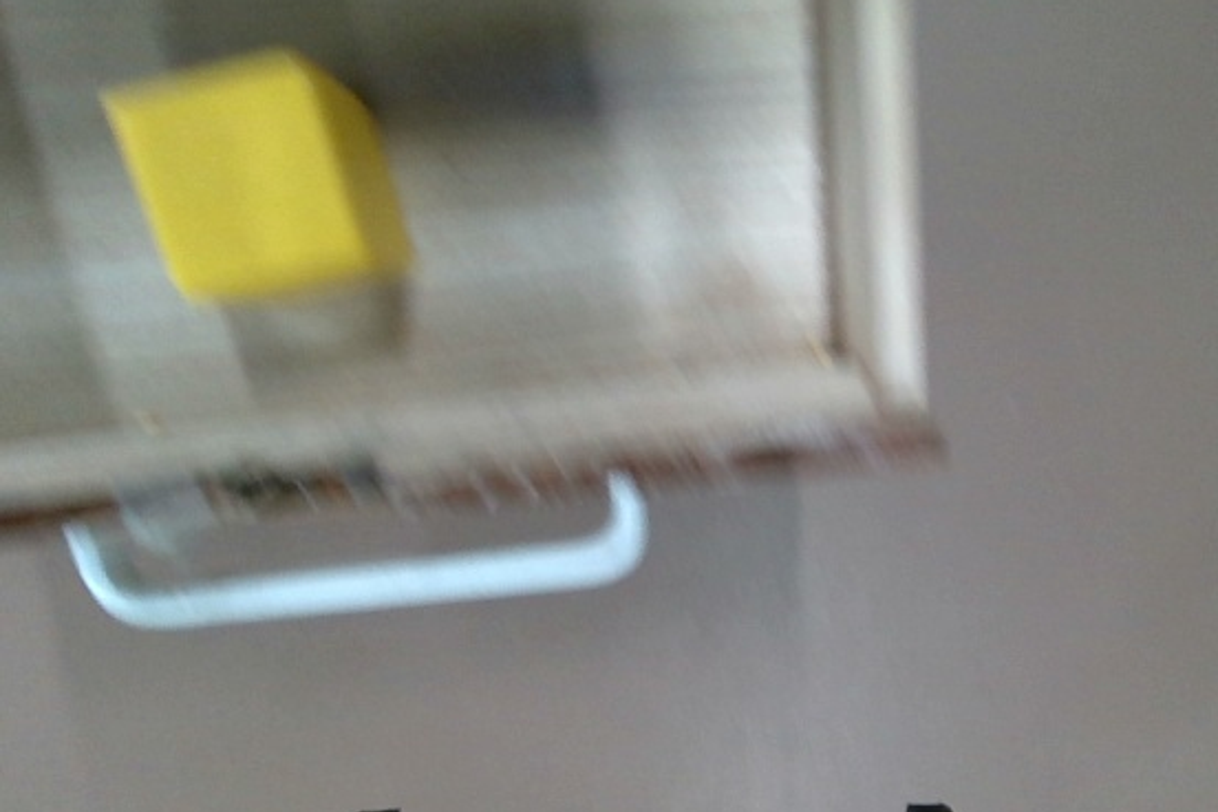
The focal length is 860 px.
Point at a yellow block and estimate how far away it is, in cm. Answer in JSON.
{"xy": [257, 166], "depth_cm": 20.5}
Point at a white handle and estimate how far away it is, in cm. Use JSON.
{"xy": [596, 561], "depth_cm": 40.2}
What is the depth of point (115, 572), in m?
0.392
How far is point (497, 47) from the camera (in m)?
0.248
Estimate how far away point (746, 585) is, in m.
0.408
